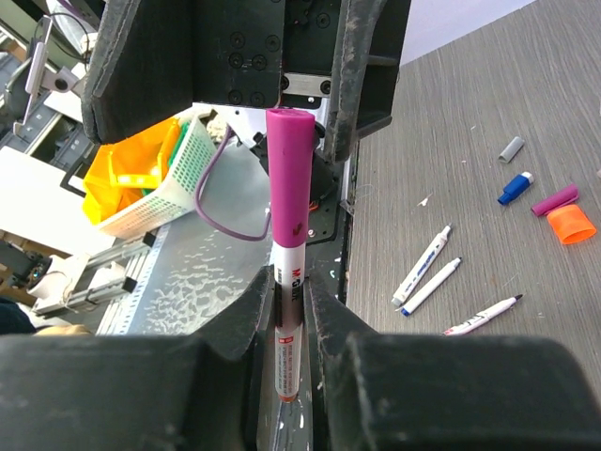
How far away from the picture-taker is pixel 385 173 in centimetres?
52.7

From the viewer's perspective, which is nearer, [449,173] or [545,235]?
[545,235]

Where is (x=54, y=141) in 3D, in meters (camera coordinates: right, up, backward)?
(-2.379, 0.873, -3.611)

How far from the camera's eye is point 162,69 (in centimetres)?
12.1

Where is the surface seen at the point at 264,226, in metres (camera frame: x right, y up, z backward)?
(-0.053, 0.005, -0.627)

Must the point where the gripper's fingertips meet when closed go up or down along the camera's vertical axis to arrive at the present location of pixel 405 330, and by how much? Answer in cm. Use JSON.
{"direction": "down", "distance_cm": 8.6}

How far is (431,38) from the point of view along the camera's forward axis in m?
0.65

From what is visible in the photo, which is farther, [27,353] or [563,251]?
[563,251]

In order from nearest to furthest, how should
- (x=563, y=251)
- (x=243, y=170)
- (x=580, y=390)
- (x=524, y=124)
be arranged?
(x=580, y=390) → (x=563, y=251) → (x=524, y=124) → (x=243, y=170)

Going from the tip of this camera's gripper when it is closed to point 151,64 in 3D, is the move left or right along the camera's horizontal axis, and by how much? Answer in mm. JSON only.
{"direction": "left", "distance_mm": 42}

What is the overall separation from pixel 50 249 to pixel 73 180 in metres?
1.75

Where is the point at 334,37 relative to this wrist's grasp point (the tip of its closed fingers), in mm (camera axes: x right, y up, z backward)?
(19, 102, -11)

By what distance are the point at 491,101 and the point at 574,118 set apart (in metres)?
0.11

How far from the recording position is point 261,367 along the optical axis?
0.07 metres

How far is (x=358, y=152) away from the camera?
23.24 inches

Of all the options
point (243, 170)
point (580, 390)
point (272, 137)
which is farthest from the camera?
point (243, 170)

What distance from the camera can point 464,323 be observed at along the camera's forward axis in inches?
13.42

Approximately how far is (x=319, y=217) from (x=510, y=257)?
0.26 meters

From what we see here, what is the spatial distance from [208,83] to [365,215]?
0.37 m

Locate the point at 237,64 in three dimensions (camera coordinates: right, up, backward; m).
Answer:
(-0.025, 0.070, -0.156)

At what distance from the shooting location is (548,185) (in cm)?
37.3

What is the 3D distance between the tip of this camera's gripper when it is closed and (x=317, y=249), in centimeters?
37.3

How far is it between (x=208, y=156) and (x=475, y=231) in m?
0.62

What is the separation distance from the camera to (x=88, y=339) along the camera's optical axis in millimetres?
34

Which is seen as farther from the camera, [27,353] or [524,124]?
[524,124]

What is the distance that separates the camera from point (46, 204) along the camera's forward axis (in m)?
3.14

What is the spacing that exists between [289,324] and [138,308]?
0.68 m
